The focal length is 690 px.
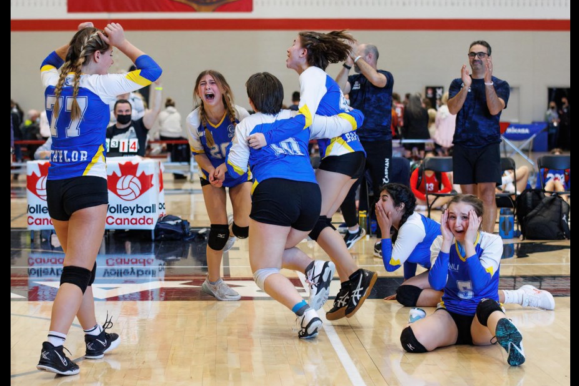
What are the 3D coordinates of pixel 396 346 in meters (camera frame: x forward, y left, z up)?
(3.74, -0.58, -0.84)

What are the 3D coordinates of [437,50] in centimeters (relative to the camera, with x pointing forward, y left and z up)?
(1947, -420, 405)

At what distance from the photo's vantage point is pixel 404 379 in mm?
3212

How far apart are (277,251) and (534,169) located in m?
12.5

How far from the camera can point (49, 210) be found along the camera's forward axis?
3412 mm

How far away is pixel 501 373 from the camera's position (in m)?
3.31

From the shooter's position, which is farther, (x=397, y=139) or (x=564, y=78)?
(x=564, y=78)

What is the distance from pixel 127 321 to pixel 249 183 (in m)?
1.25

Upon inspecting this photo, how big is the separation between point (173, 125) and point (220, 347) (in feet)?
39.3

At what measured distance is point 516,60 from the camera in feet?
64.2

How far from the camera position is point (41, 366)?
3162 mm

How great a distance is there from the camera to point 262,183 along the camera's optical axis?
12.5ft

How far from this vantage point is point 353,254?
21.9ft

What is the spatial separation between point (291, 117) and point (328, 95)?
0.56 meters

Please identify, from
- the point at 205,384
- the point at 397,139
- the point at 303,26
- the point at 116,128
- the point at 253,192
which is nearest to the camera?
the point at 205,384

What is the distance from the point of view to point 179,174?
1542 centimetres

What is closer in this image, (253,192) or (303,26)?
(253,192)

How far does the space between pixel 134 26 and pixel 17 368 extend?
16409 millimetres

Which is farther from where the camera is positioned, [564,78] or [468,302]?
[564,78]

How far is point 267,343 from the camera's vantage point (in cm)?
384

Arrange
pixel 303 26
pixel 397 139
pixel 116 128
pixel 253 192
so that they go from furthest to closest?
pixel 303 26 > pixel 397 139 > pixel 116 128 > pixel 253 192

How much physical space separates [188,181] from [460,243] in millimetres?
11757

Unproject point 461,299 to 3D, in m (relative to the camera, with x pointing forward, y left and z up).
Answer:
(3.70, -0.93, -0.57)
